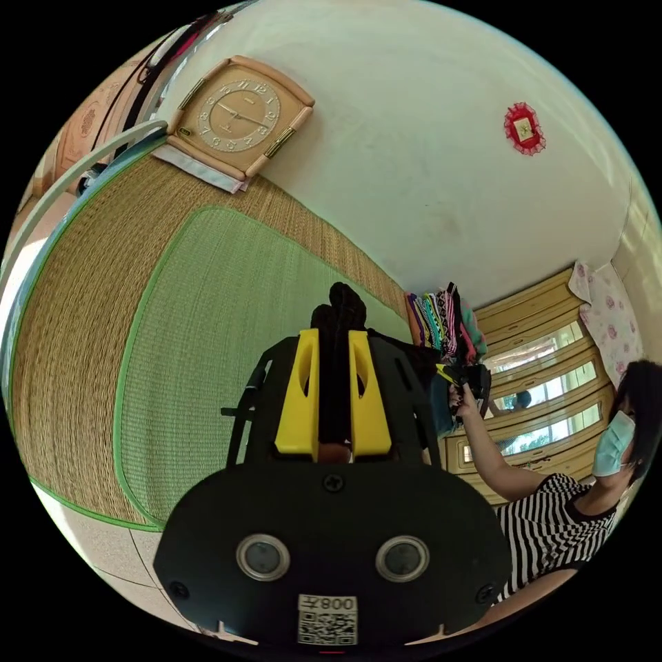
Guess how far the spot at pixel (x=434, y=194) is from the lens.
roughly 0.730 metres

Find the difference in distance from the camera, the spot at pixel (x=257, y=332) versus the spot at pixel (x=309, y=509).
roughly 0.406 metres

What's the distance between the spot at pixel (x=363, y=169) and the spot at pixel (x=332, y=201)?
roughly 0.211 metres

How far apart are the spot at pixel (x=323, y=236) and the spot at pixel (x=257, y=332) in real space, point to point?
roughly 0.600 metres

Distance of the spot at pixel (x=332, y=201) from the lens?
roughly 0.791 metres

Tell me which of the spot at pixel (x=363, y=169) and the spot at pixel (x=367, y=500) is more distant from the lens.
the spot at pixel (x=363, y=169)

